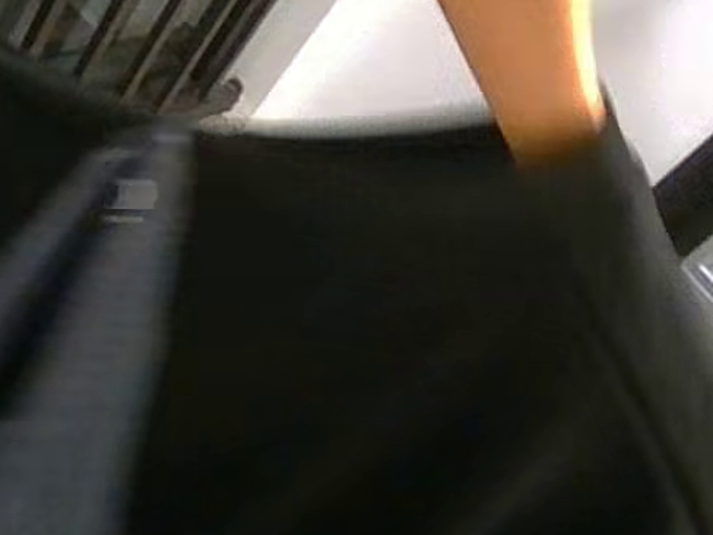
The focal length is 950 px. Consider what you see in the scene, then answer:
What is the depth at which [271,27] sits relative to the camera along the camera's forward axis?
1671 mm

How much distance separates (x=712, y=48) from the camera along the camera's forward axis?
51.31 inches

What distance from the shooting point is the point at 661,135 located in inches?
54.58

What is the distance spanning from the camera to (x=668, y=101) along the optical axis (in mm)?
1360

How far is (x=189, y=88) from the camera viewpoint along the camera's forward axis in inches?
68.13
